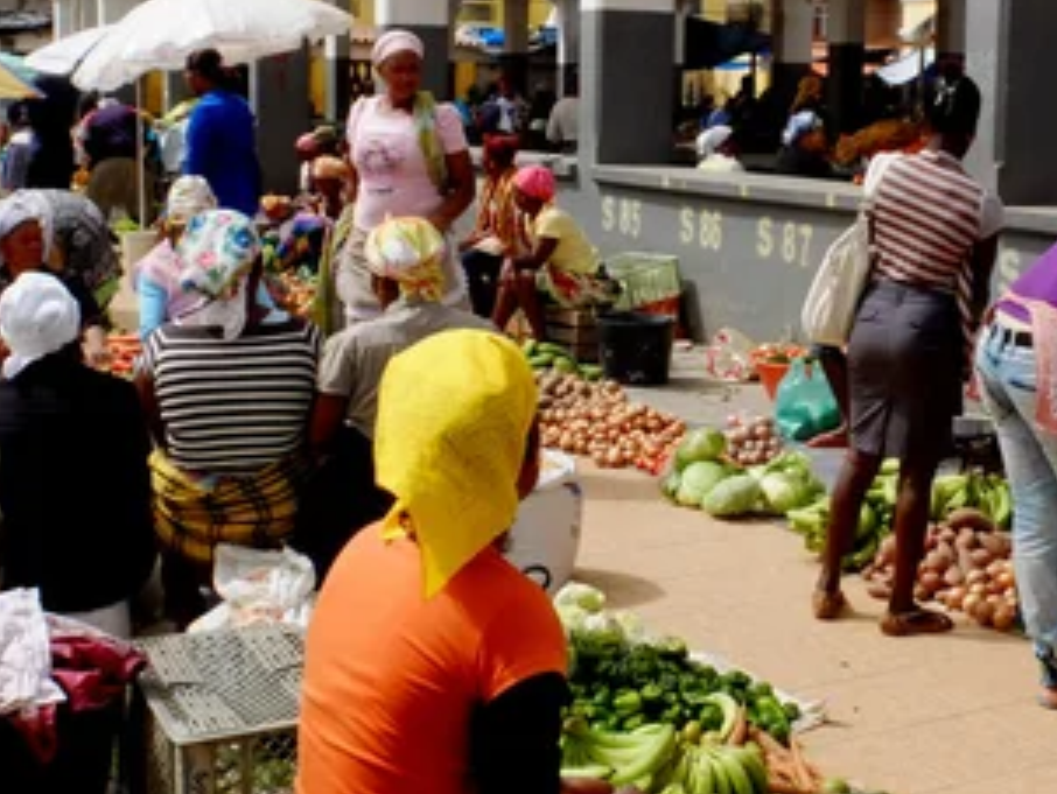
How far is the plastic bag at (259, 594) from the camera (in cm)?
502.3
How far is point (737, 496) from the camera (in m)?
7.469
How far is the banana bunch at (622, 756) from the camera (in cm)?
434.8
